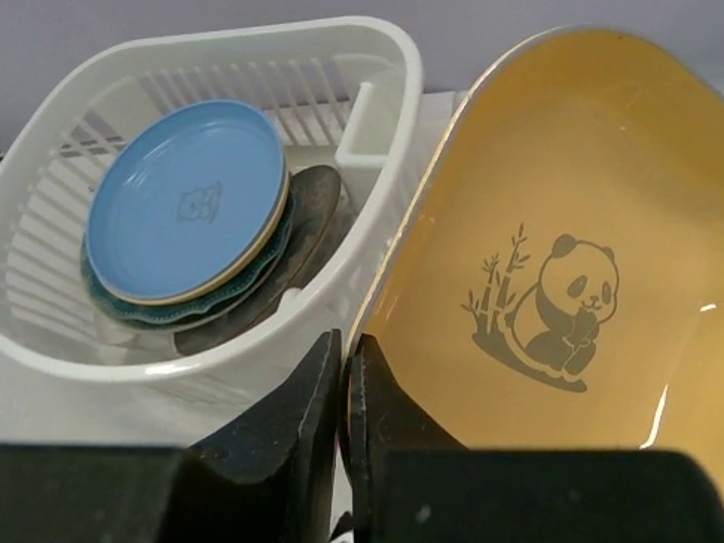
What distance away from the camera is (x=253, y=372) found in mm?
410

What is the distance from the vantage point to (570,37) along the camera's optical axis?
0.572 feet

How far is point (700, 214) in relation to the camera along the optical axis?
22.7 cm

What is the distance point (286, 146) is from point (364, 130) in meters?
0.153

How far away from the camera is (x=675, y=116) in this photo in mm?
203

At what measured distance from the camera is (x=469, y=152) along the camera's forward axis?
0.185 meters

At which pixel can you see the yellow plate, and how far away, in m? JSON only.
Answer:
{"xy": [611, 244], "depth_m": 0.216}

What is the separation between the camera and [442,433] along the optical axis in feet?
0.272

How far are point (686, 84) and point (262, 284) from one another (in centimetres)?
36.2

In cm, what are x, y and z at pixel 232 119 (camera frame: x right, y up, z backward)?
(-11.7, 13.7, -53.1)

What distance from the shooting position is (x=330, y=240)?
1.582ft

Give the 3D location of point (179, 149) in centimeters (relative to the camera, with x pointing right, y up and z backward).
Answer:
(-17.2, 11.5, -55.2)

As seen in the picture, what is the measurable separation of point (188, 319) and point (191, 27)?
1.076 ft

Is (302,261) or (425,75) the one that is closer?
(302,261)

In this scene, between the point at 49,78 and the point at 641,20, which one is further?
the point at 49,78

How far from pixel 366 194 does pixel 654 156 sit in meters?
0.304

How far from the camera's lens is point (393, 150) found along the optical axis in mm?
388
